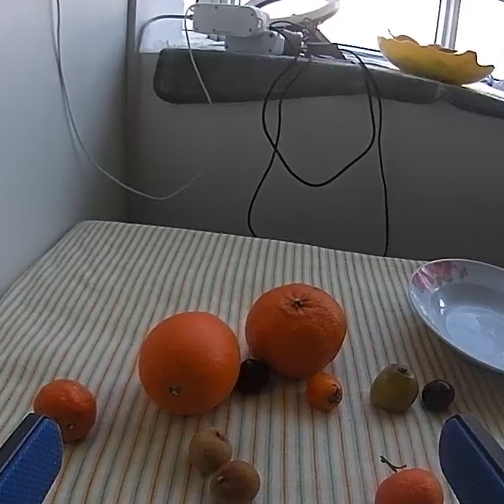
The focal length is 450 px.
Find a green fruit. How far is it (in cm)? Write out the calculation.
Location: (394, 388)
Edge pixels: (379, 410), (409, 370)
Size in the image = √((409 - 379)² + (410 - 370)²) = 50 px
True size ≈ 3.5 cm
Distance = focal length · true size / size in the image = 450 · 3.5 / 50 = 31.5 cm
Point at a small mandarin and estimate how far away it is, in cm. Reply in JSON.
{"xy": [408, 498], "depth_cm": 20.5}
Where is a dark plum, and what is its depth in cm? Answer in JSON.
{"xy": [252, 375], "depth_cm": 30.8}
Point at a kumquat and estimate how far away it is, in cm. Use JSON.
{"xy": [325, 389], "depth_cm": 29.1}
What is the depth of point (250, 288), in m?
0.420
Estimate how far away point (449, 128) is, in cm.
60.7
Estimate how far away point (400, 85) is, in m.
0.584
